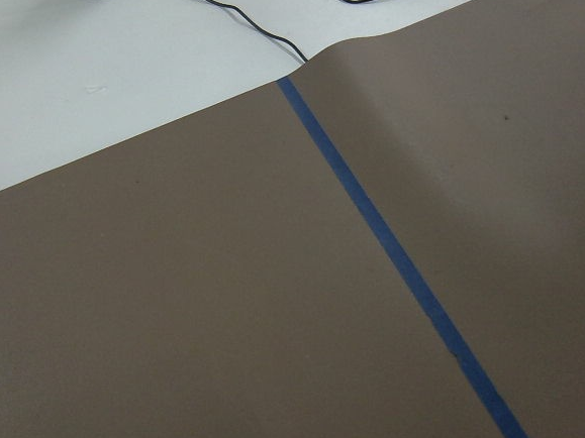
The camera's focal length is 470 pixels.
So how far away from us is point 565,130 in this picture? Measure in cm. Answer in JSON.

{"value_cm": 31.7}

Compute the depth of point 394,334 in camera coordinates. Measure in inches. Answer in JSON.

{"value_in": 10.3}

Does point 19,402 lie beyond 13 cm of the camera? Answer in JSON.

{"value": true}

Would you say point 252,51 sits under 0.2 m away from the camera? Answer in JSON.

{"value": false}

